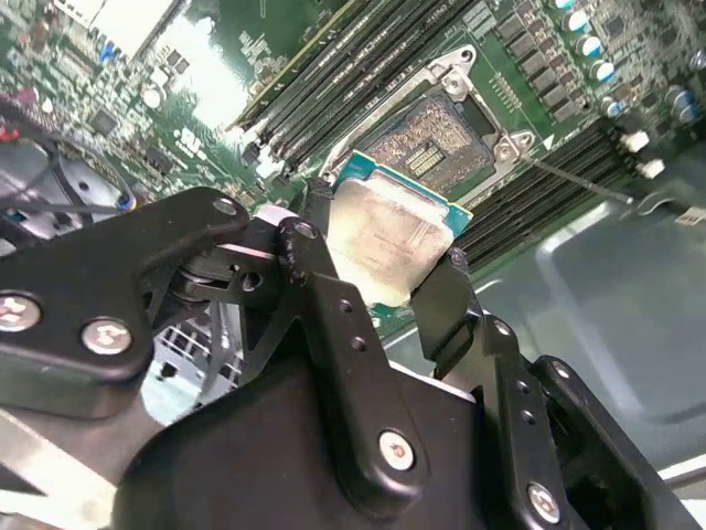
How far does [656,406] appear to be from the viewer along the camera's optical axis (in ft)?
0.56

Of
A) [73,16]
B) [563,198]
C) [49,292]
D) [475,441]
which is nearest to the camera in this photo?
[49,292]

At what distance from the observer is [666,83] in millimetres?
214

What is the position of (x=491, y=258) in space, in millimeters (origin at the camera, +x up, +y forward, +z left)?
(3, 276, -88)

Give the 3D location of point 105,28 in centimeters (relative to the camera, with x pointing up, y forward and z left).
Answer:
(10.8, 19.9, 11.3)

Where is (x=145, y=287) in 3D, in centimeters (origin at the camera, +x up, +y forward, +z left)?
(-0.4, 7.7, 3.7)

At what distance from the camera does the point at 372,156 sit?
235 mm

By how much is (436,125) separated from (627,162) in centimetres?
10.3

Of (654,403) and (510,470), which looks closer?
(510,470)

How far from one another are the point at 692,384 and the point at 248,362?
171mm

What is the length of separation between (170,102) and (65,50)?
0.05 metres

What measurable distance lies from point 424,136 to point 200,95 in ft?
0.38

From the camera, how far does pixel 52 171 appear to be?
0.24 meters

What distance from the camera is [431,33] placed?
204 mm

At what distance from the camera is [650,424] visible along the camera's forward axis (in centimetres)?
16.6

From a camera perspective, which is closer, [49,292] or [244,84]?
[49,292]

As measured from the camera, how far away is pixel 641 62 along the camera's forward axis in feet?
0.69

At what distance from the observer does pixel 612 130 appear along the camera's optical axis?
0.707 feet

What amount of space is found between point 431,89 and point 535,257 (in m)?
0.12

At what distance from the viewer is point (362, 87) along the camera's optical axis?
0.22 meters

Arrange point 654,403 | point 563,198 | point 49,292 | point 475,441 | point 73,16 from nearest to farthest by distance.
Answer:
point 49,292, point 475,441, point 654,403, point 73,16, point 563,198

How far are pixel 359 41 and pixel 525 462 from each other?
19.2 cm

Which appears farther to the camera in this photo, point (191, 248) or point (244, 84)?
point (244, 84)
